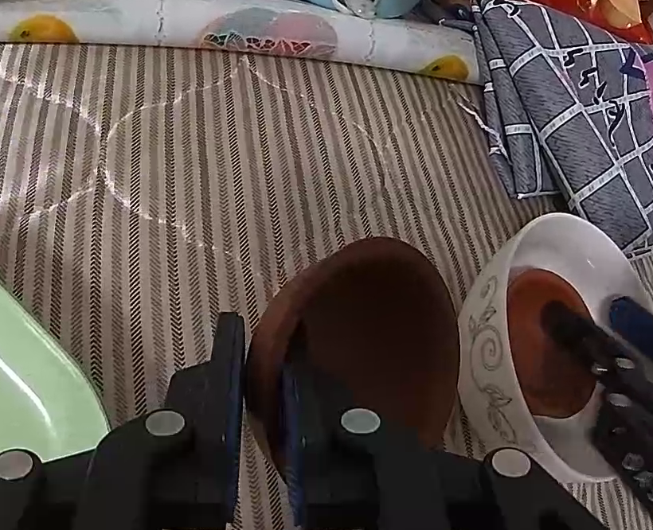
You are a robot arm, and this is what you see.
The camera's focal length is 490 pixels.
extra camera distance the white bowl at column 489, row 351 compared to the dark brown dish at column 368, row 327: 34 millimetres.
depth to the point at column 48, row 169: 187 millimetres.
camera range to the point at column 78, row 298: 174 millimetres.
